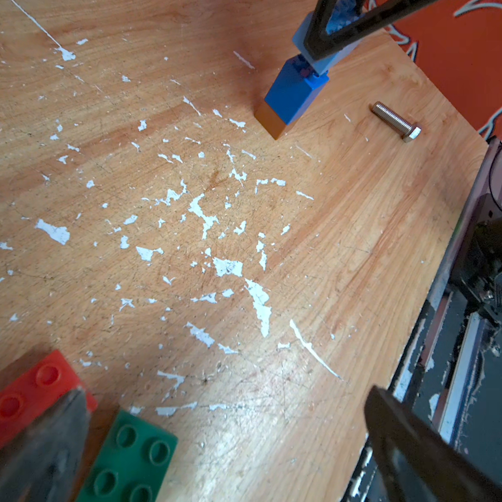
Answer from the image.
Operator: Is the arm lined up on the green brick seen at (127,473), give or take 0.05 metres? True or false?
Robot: False
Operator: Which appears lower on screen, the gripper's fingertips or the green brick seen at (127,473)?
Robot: The green brick seen at (127,473)
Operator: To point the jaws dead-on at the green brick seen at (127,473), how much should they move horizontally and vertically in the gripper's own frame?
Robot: Left: 0.043 metres, down: 0.056 metres
